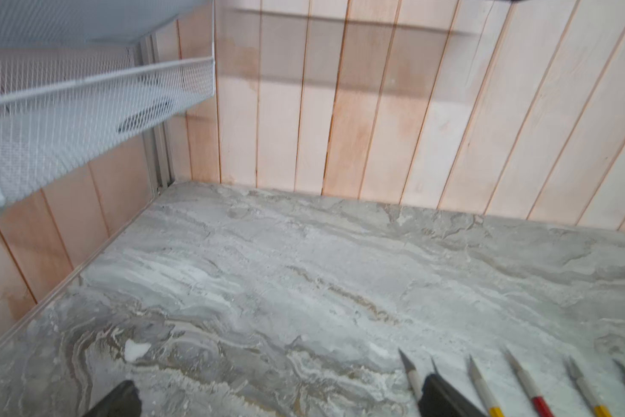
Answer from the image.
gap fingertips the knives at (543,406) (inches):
9.4
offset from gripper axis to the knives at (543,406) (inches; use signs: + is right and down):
[7.6, 4.7]
